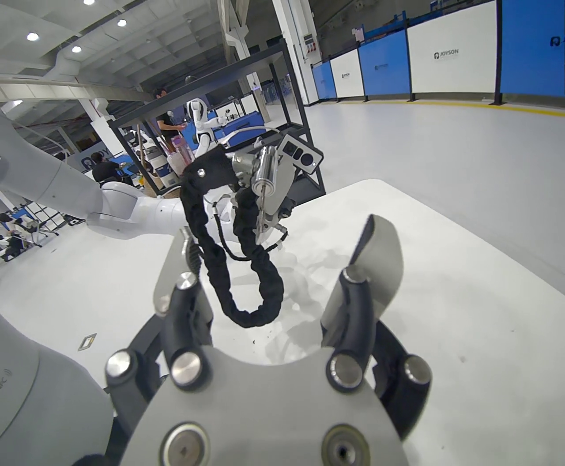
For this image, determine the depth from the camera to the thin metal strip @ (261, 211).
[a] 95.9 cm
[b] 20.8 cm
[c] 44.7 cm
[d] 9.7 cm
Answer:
[b] 20.8 cm
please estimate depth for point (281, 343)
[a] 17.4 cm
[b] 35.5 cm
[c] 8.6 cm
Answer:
[b] 35.5 cm
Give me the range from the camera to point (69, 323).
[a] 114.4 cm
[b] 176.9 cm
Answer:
[b] 176.9 cm
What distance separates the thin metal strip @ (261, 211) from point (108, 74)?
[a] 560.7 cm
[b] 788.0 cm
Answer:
[b] 788.0 cm
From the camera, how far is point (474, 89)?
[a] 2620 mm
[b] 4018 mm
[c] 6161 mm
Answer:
[a] 2620 mm
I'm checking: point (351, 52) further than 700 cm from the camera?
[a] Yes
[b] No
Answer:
[b] No
